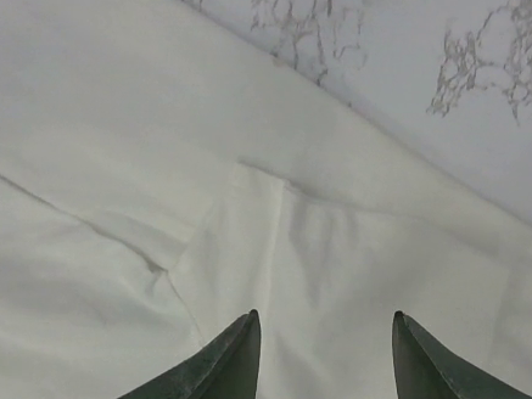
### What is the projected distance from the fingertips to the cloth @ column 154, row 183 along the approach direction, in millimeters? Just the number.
120

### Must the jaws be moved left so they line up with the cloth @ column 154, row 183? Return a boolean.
true

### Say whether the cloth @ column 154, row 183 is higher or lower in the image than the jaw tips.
higher

